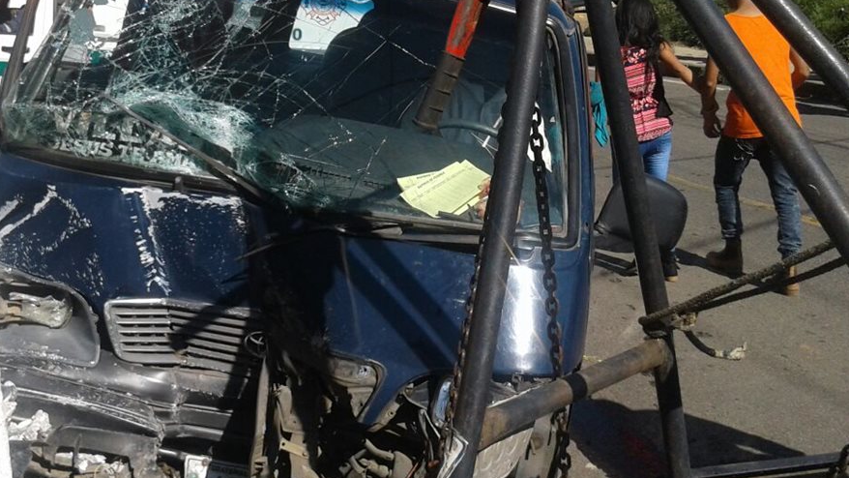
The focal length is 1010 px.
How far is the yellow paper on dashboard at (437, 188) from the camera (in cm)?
307.2
